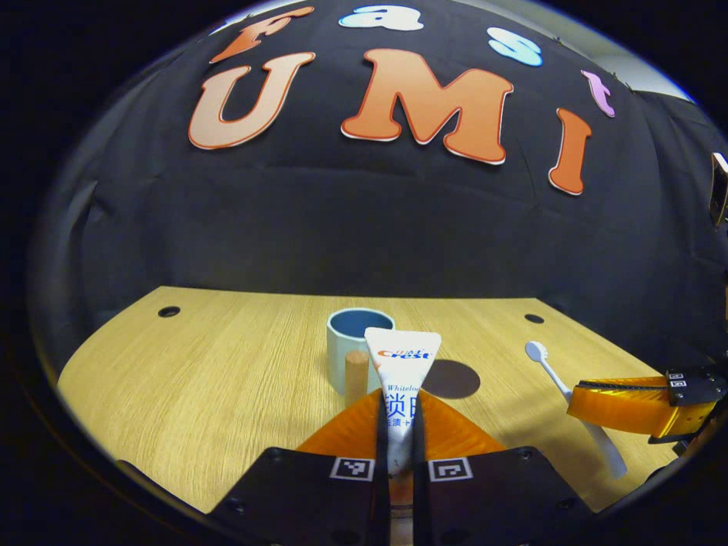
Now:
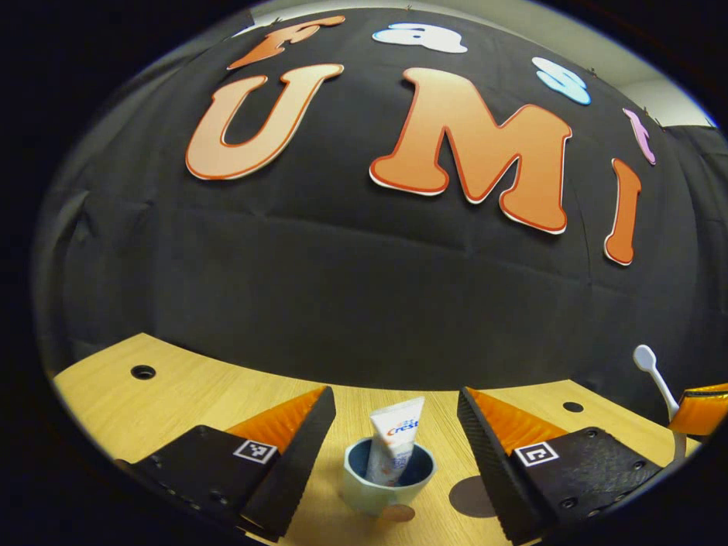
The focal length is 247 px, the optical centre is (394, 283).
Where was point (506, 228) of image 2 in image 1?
[452, 161]
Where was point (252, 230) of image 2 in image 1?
[255, 180]
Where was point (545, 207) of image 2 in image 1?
[485, 144]
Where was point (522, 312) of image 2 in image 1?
[475, 229]
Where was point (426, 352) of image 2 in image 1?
[397, 262]
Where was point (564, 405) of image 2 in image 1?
[525, 316]
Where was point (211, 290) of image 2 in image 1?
[224, 232]
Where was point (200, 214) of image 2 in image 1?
[210, 175]
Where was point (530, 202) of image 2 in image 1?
[471, 141]
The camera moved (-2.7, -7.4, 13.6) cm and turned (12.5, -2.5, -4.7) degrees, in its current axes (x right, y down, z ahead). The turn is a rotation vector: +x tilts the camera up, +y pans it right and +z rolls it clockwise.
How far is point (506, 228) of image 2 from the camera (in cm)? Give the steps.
Same point in image 1: (452, 161)
Lens distortion: too large to triangulate
Estimated depth ≈ 40.4 cm
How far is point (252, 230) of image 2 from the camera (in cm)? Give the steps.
Same point in image 1: (255, 180)
Lens distortion: too large to triangulate
Estimated depth ≈ 35.3 cm
